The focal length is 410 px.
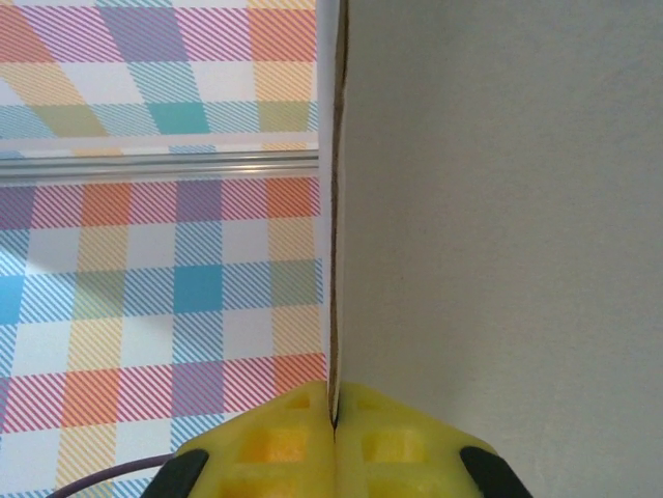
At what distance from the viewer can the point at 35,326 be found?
2.302 ft

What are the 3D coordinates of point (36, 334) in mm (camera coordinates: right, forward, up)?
(-502, 698, -146)

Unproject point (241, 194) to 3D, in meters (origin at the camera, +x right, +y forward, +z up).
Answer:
(-0.168, 0.809, 0.111)

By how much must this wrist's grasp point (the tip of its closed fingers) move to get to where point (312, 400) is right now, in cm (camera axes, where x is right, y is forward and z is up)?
(-0.4, -1.2, 0.5)

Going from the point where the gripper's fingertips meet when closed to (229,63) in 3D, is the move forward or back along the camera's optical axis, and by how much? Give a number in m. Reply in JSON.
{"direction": "forward", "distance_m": 0.488}

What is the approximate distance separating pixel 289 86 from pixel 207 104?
0.139 m

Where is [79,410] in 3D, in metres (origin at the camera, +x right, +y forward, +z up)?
(-0.410, 0.669, -0.265)

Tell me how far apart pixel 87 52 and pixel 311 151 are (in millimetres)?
407

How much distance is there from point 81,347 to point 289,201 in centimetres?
45.3

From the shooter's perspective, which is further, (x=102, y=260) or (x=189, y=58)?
(x=102, y=260)

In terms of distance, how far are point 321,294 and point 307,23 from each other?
17.56 inches

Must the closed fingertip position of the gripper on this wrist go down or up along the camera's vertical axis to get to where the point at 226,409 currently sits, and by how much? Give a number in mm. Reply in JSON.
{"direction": "down", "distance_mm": 235}

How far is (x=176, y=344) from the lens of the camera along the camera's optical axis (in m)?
0.714

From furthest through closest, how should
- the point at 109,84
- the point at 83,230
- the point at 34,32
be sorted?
the point at 83,230 > the point at 109,84 > the point at 34,32

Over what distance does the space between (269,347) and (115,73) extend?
49.4 cm

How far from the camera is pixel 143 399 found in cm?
68.2

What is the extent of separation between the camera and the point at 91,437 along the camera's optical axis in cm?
65.9

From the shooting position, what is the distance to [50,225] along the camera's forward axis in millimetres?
755

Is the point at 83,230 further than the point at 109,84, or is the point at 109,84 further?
the point at 83,230

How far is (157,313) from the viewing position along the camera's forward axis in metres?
0.727

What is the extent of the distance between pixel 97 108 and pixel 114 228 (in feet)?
0.736

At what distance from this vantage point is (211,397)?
693mm

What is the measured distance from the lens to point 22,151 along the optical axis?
73.9 centimetres

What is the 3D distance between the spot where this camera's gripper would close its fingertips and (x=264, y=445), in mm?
25

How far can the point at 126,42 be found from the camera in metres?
0.529

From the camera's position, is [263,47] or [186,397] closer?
[263,47]

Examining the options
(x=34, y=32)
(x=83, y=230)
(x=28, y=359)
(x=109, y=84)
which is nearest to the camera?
(x=34, y=32)
